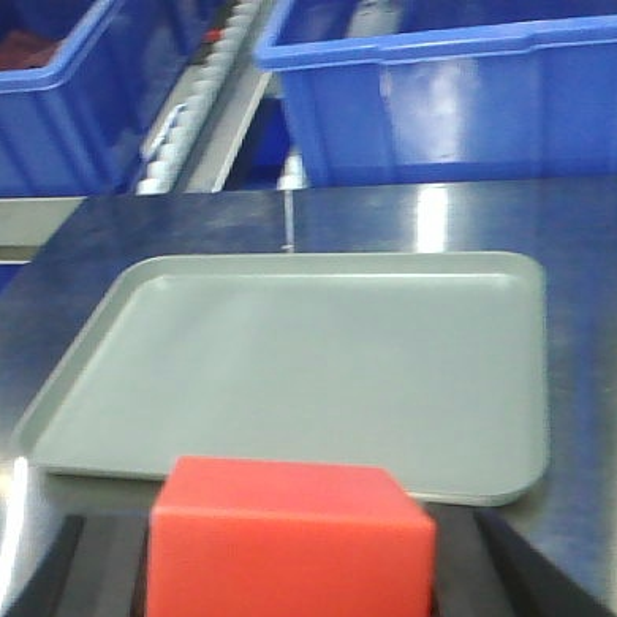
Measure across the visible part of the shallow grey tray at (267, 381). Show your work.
Actual size ≈ 34.6 cm
Endpoints: (44, 385), (547, 376)
Size in pixels = √((547 - 44)² + (385 - 376)²) = 503 px
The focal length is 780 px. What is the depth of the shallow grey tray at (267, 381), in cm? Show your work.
Depth = focal length × actual size / size in pixels = 780 × 34.6 / 503 = 53.7 cm
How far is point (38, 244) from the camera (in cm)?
88.1
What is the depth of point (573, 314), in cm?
54.0
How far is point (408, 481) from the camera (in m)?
0.46
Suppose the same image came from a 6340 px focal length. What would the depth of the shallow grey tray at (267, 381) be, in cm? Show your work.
Depth = focal length × actual size / size in pixels = 6340 × 34.6 / 503 = 436.1 cm
